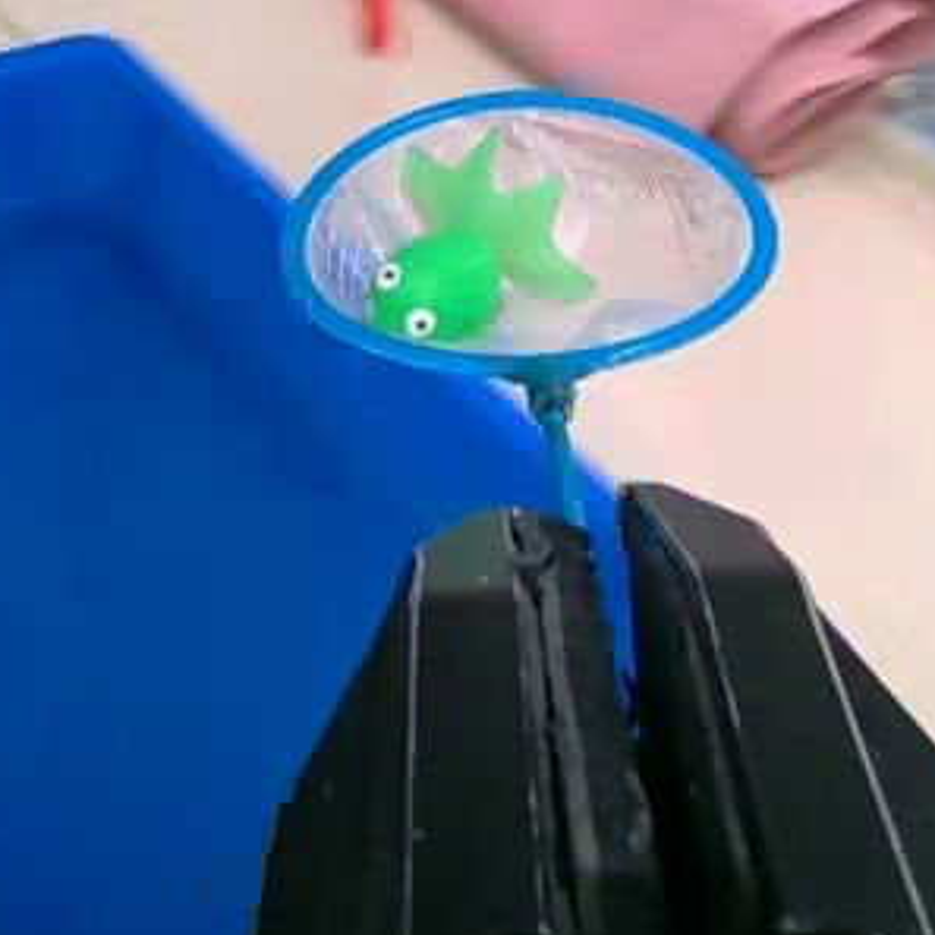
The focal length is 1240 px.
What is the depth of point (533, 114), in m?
0.19
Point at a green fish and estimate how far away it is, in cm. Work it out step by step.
Location: (439, 291)
Edge pixels: (386, 263), (559, 205)
Size in pixels = sqrt((559 - 386)^2 + (263 - 205)^2) = 182 px
Real size ≈ 2.7 cm
Distance = focal length * real size / size in pixels = 1240 * 2.7 / 182 = 18.4 cm
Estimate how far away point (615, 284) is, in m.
0.17
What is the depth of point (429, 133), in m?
0.19
